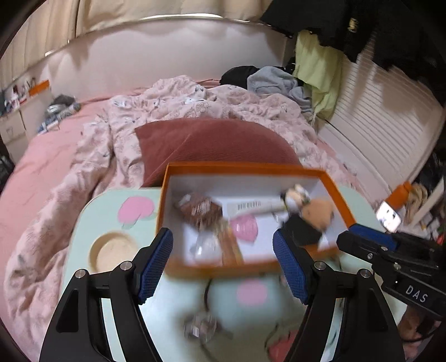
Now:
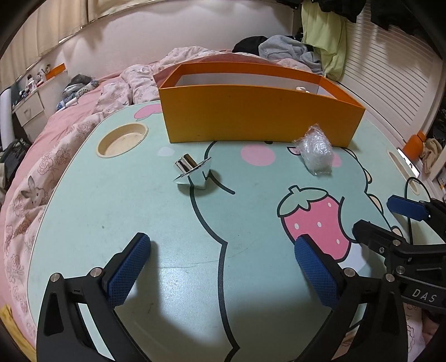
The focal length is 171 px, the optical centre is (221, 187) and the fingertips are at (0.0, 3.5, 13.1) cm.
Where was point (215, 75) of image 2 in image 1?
[206, 179]
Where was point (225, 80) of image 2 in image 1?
[216, 187]
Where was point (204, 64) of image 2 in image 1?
[195, 167]
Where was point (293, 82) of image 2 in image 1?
[291, 181]
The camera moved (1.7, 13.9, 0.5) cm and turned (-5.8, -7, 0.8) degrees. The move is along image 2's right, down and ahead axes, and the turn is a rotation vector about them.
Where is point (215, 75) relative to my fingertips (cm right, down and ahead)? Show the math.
Match in image 1: (206, 179)
Lens distortion: too large to triangulate
Estimated depth ≈ 22.7 cm
Right of the camera ≈ -0.9 cm
Down from the camera ≈ -17.4 cm
Offset = (right, down, depth) - fingertips = (-0.9, -17.4, 22.7) - (0.0, 3.5, 13.1) = (-0.9, -20.9, 9.6) cm
Between the fingers? no
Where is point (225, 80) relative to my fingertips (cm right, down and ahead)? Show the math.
Match in image 1: (216, 187)
Lens distortion: too large to triangulate
Estimated depth ≈ 23.4 cm
Right of the camera ≈ 0.7 cm
Down from the camera ≈ -16.9 cm
Offset = (right, down, depth) - fingertips = (0.7, -16.9, 23.4) - (0.0, 3.5, 13.1) = (0.7, -20.4, 10.3) cm
Between the fingers? no
